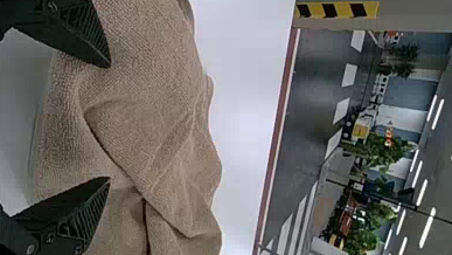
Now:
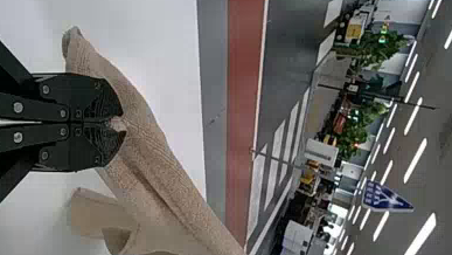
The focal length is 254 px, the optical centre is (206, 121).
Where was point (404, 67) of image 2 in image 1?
[409, 172]
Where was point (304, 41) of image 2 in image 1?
[315, 135]
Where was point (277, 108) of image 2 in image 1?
[286, 199]
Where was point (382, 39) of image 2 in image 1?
[388, 142]
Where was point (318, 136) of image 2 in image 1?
[323, 234]
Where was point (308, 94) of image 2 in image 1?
[316, 188]
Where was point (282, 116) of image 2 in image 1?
[290, 208]
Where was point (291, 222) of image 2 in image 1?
out of view
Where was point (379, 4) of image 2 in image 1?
[379, 109]
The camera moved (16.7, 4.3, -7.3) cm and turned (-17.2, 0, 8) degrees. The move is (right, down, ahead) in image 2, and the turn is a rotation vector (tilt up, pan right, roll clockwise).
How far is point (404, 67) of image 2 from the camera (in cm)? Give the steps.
In image 1: (409, 172)
Lens distortion: small
Without the rotation = (409, 172) rotated by (17.2, 0, -8) degrees = (409, 66)
Shift in x = 409 − 404 = 5 px, too small to triangulate
Depth ≈ 989.4 cm
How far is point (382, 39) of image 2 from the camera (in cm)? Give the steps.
In image 1: (388, 142)
Lens distortion: small
Without the rotation = (388, 142) rotated by (17.2, 0, -8) degrees = (390, 38)
Shift in x = 390 − 382 = 8 px, too small to triangulate
Depth ≈ 760.1 cm
